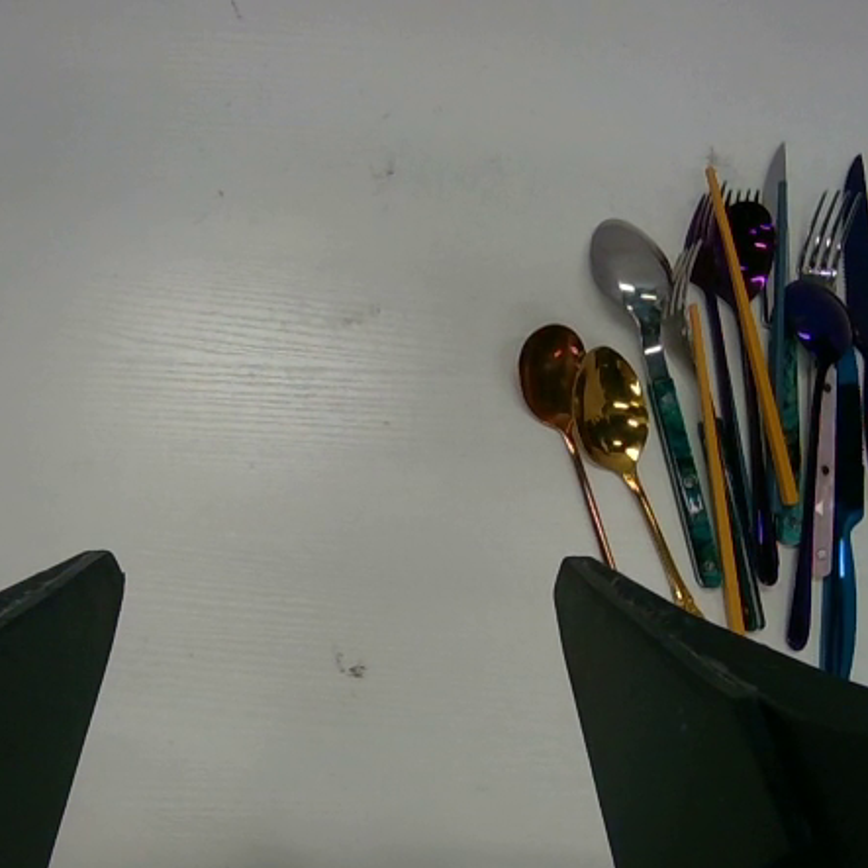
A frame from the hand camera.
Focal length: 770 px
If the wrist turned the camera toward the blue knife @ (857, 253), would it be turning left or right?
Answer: right
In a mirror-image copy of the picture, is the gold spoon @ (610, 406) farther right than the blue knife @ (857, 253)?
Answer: yes
